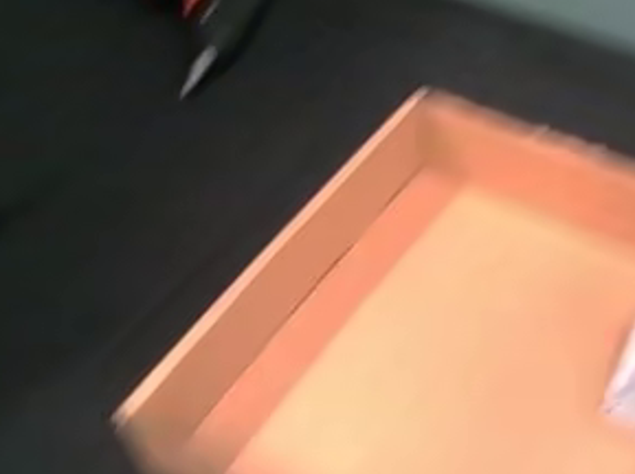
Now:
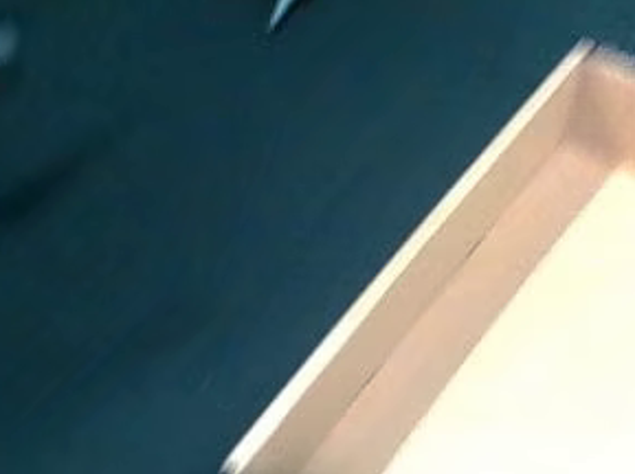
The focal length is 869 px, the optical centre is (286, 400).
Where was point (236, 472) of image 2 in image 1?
[122, 422]
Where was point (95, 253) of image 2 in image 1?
[36, 276]
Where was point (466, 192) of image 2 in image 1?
[321, 205]
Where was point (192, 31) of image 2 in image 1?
[120, 103]
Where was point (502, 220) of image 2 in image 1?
[366, 234]
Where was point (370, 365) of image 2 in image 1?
[250, 345]
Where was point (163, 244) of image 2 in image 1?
[91, 267]
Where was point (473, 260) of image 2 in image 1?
[341, 265]
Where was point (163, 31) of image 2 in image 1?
[97, 104]
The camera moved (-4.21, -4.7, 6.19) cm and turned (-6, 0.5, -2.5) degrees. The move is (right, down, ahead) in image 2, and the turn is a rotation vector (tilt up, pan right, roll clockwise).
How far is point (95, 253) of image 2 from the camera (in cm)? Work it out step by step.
In image 1: (36, 276)
Lens distortion: small
With the camera's turn undone = (36, 276) rotated by (6, -0.5, 2.5) degrees = (30, 170)
Shift in y = 170 - 253 = -83 px
Pixels from centre = 170 - 400 = -230 px
Depth = (focal length * move down - pixels from centre * move ahead) / shift = (869 * (-4.7) - (-230) * 6.19) / (-83) = (-4084.3 - (-1423.7)) / (-83) = -2660.6 / (-83) = 32.1 cm
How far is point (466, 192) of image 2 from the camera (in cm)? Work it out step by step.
In image 1: (321, 205)
Lens distortion: small
With the camera's turn undone = (321, 205) rotated by (6, -0.5, 2.5) degrees = (325, 108)
Shift in x = 325 - 466 = -141 px
Pixels from centre = 325 - 286 = 39 px
Depth = (focal length * move right - pixels from centre * move ahead) / shift = (869 * (-4.21) - 39 * 6.19) / (-141) = (-3658.49 - 241.41) / (-141) = -3899.9 / (-141) = 27.7 cm
